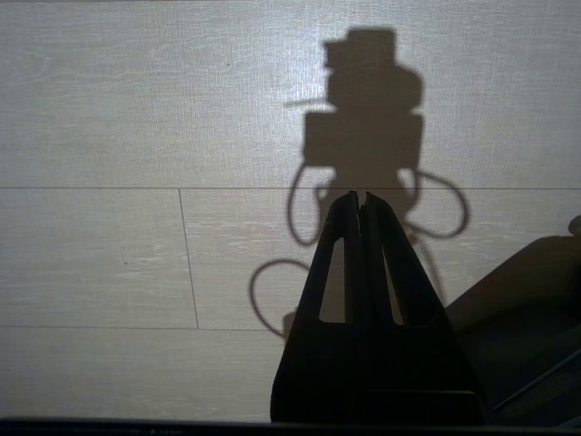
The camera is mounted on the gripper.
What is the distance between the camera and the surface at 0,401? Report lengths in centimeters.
about 62.5 centimeters

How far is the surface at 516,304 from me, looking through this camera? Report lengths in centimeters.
about 47.5 centimeters

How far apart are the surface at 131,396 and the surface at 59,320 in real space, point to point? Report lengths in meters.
about 0.150 meters

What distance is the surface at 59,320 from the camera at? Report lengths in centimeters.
about 55.8 centimeters

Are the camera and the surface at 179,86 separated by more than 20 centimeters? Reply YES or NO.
YES

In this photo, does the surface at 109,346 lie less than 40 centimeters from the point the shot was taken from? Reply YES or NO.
NO

